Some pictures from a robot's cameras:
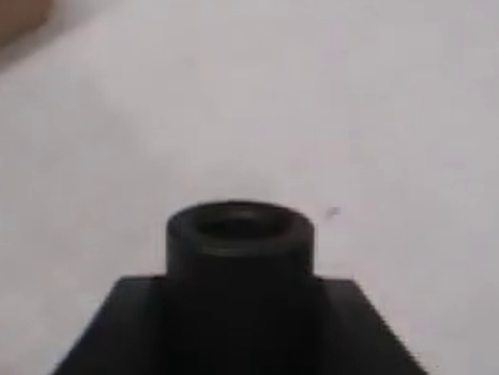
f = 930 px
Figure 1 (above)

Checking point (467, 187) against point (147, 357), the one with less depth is point (147, 357).
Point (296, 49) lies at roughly 37.2 cm from the camera.
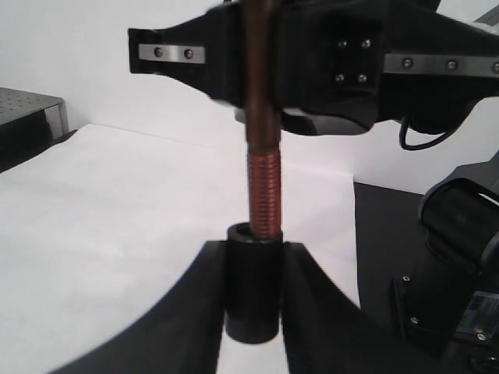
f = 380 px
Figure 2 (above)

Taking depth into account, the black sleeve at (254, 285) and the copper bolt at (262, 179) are 3.0 cm apart.
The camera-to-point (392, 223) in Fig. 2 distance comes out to 62.8 cm.
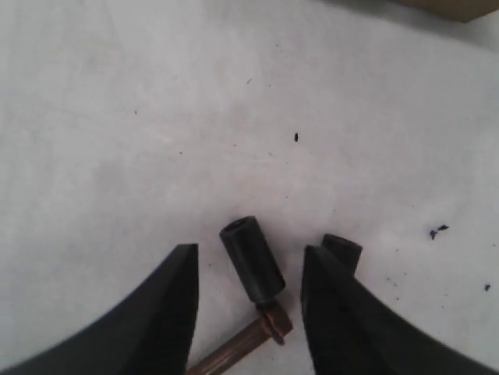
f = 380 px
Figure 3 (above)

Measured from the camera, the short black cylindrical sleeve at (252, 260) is 16.3 cm away.
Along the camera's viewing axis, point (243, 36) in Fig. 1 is 37.0 cm out.
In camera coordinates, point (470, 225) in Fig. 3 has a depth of 20.8 cm.
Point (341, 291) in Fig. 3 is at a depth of 8.8 cm.
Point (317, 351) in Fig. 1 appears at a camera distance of 10.3 cm.
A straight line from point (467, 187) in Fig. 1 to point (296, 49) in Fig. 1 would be 8.6 cm long.
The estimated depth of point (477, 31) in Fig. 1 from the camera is 38.9 cm.
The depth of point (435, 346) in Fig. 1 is 34.4 cm.
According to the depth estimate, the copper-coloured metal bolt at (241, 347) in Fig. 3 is 17.3 cm from the camera.
